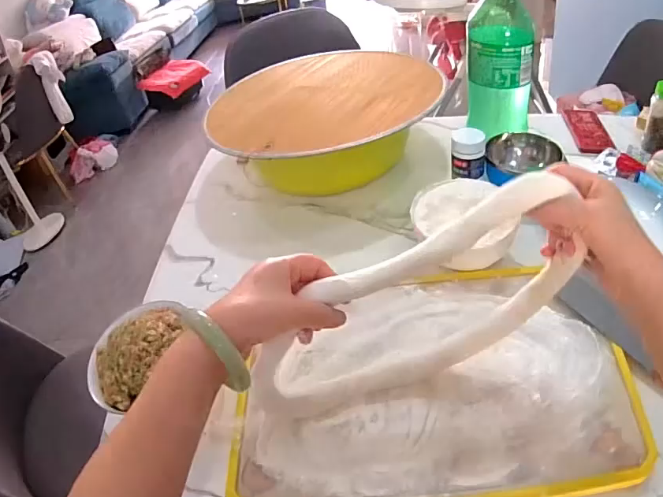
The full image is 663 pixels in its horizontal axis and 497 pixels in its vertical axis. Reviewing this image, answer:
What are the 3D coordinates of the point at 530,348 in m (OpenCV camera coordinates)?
(0.216, 0.107, 0.488)

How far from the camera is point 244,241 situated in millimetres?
733

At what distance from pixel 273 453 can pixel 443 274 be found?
297 millimetres

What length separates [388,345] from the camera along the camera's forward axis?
52.7 centimetres

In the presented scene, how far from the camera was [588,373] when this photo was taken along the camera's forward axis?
45.0 cm

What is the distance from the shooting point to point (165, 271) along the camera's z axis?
0.732 m

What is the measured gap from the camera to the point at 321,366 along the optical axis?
0.522 metres

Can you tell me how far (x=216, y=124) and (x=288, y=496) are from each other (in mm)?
561

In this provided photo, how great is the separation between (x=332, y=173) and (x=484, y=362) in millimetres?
423

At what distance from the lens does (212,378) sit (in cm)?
33.4

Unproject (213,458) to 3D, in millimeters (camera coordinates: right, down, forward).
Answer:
(-138, 224, 487)

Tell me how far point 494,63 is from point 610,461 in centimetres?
56.4

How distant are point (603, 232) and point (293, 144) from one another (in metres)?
0.456

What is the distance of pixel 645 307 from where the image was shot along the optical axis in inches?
11.73

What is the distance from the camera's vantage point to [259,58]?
99.7 centimetres

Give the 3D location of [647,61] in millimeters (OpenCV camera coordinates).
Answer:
(920, -615, 1171)

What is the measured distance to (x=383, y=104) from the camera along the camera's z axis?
71.9cm
